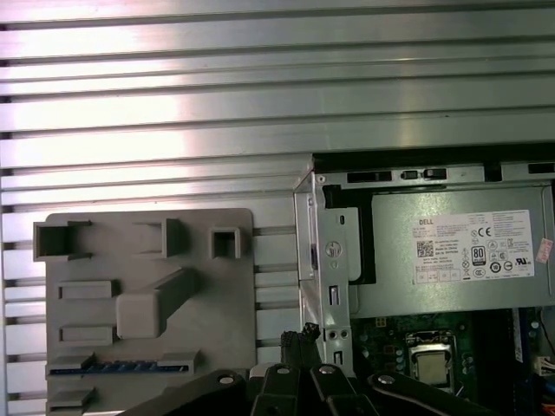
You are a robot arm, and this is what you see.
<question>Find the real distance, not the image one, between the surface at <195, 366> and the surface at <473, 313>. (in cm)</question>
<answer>About 29.2 cm, straight-line.</answer>
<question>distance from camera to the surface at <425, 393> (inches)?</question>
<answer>3.8 in from the camera.</answer>
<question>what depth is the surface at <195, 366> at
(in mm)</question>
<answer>Maybe 345 mm.</answer>
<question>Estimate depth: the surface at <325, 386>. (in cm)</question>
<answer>The depth is 10.2 cm.</answer>
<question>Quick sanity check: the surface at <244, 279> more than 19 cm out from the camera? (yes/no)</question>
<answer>yes</answer>
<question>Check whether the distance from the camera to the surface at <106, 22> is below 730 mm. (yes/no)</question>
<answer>yes</answer>
